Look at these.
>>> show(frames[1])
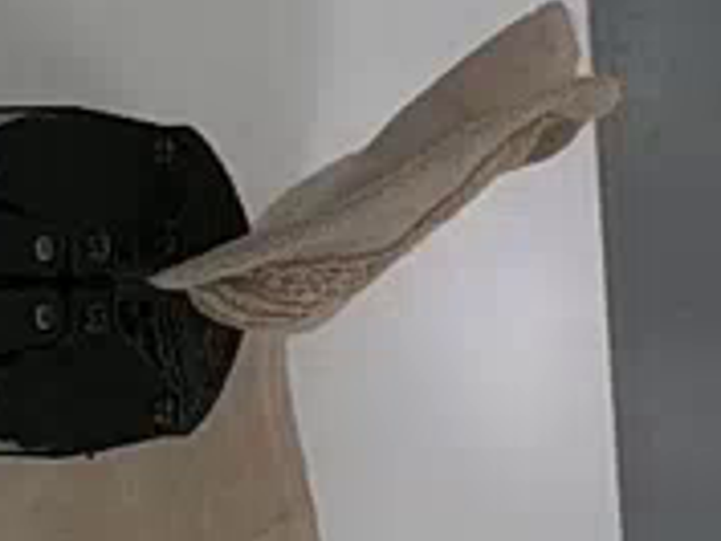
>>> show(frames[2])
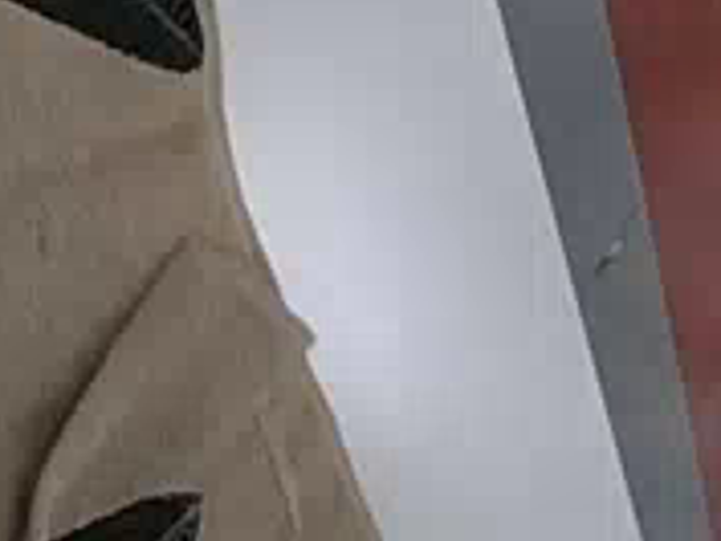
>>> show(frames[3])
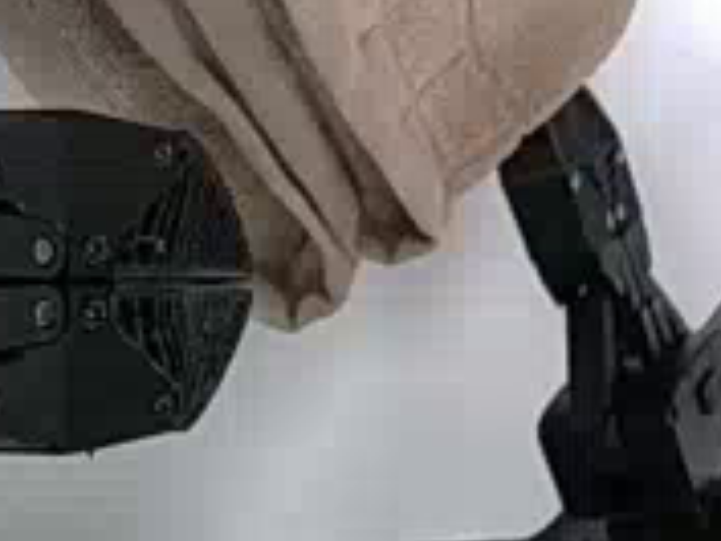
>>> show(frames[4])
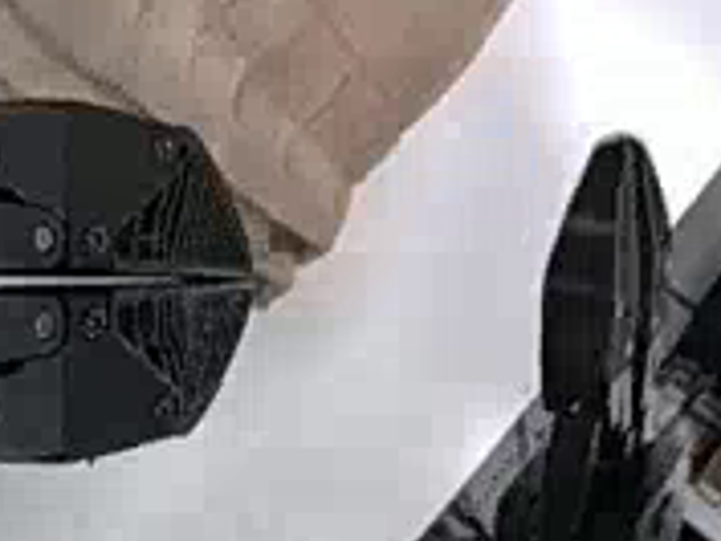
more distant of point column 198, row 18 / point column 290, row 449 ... Point column 290, row 449
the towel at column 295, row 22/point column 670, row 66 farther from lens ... Point column 670, row 66
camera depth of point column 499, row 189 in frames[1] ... 19 inches
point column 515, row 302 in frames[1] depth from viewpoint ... 21 inches
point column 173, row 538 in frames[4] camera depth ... 21 inches
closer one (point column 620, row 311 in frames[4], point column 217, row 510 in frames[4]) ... Point column 620, row 311 in frames[4]
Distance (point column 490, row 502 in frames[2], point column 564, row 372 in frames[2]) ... 4 inches
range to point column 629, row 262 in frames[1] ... 70 inches
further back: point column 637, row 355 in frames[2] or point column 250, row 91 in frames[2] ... Point column 637, row 355 in frames[2]
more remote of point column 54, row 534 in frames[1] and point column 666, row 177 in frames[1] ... Point column 666, row 177 in frames[1]
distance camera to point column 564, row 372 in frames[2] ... 24 inches
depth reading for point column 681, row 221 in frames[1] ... 72 inches
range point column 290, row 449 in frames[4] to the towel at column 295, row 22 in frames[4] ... 12 inches
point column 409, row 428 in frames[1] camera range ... 20 inches
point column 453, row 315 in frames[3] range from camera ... 18 inches
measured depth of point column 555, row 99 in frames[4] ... 21 inches
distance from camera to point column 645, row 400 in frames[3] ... 12 inches
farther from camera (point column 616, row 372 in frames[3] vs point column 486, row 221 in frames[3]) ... Point column 486, row 221 in frames[3]
